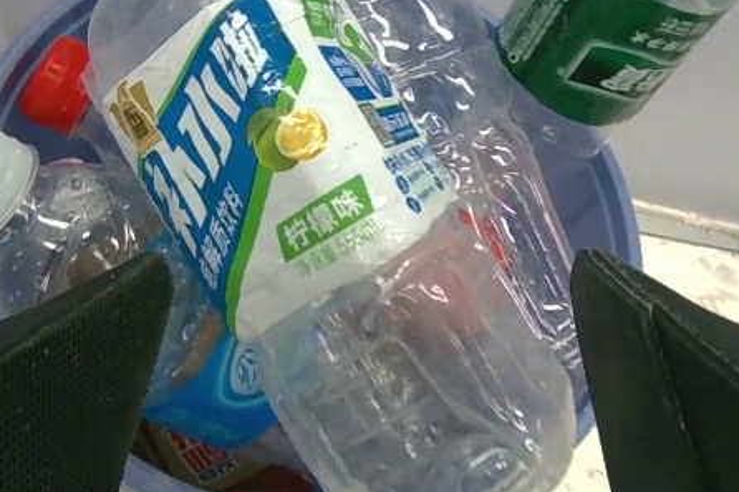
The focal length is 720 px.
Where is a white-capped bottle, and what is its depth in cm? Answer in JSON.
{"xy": [297, 183], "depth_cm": 16.5}
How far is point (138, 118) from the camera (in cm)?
17.6
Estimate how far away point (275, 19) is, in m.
0.170
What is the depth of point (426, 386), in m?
0.170
